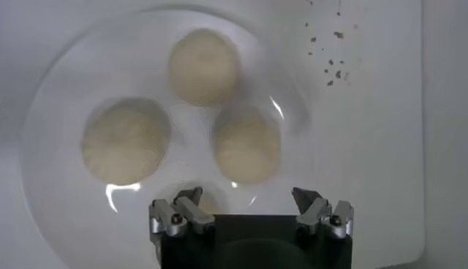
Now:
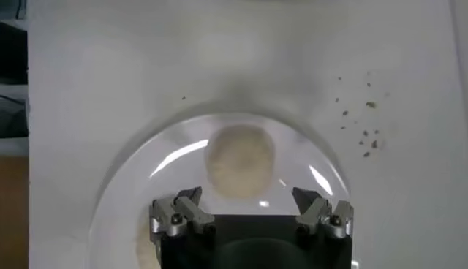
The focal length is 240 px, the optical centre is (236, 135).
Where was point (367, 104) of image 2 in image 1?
[335, 33]
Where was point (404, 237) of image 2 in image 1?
[357, 166]
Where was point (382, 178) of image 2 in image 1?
[342, 108]
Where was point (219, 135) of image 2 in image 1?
[180, 42]
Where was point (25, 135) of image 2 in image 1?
out of view
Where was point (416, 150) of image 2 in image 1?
[377, 85]
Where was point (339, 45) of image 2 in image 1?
out of view
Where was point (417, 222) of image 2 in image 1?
[370, 153]
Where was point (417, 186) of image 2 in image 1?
[373, 119]
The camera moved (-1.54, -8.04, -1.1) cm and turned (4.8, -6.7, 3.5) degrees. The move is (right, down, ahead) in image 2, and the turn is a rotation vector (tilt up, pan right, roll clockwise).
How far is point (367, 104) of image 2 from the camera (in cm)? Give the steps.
Match in image 1: (335, 33)
Lens distortion: small
Corrected for the turn = (335, 33) rotated by (-4.8, 6.7, -3.5) degrees = (360, 44)
Parallax in y = 44 - 104 = -60 px
Pixels from centre = 44 - 135 = -91 px
Depth = (focal length * move down - pixels from centre * move ahead) / parallax = (240 * (-8.04) - (-91) * (-1.1)) / (-60) = (-1929.6 - 100.1) / (-60) = -2029.7 / (-60) = 33.8 cm
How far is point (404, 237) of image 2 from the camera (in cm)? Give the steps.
Match in image 1: (357, 166)
Lens distortion: small
Corrected for the turn = (357, 166) rotated by (-4.8, 6.7, -3.5) degrees = (399, 181)
Parallax in y = 181 - 237 = -56 px
Pixels from centre = 181 - 135 = 46 px
Depth = (focal length * move down - pixels from centre * move ahead) / parallax = (240 * (-8.04) - 46 * (-1.1)) / (-56) = (-1929.6 - (-50.6)) / (-56) = -1879 / (-56) = 33.6 cm
